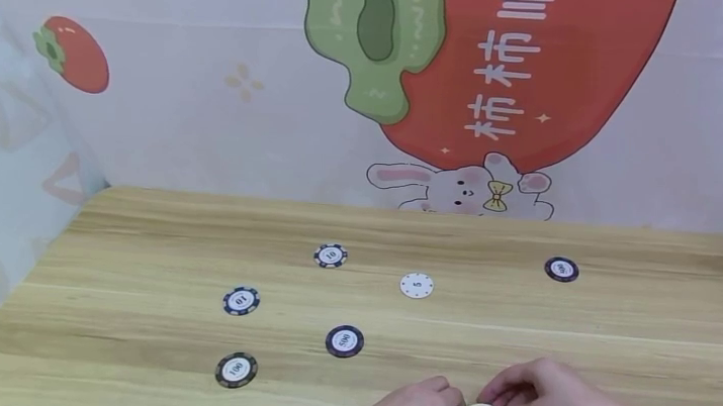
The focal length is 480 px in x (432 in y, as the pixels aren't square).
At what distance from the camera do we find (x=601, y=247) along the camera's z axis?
569 mm

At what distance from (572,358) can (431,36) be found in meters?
0.388

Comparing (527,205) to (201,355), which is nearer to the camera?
(201,355)

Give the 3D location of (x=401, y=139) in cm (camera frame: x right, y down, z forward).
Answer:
(4.8, -8.3, 56.3)

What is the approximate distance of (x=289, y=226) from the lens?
0.617 meters

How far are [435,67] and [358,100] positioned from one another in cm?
9.2

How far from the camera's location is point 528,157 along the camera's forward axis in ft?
1.798

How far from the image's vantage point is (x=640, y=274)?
0.540 metres

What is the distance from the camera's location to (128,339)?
505mm

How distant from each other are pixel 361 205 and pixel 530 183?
221 mm

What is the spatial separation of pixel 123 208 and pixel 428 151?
16.00 inches

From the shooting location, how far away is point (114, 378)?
0.473 m

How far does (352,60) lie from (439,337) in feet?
1.093

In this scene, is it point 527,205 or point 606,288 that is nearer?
point 606,288

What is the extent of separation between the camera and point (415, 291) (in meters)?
0.537

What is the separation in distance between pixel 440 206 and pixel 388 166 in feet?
0.315

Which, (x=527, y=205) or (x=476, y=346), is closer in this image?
(x=476, y=346)

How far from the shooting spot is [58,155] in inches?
24.64

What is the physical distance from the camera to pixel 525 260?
564 millimetres

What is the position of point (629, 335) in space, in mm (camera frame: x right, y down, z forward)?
(287, 158, 480)

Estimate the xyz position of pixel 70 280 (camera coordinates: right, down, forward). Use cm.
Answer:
(-32.8, 9.9, 56.7)

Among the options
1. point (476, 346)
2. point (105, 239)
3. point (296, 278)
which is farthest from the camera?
point (105, 239)

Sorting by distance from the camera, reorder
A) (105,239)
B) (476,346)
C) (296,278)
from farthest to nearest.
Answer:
(105,239)
(296,278)
(476,346)
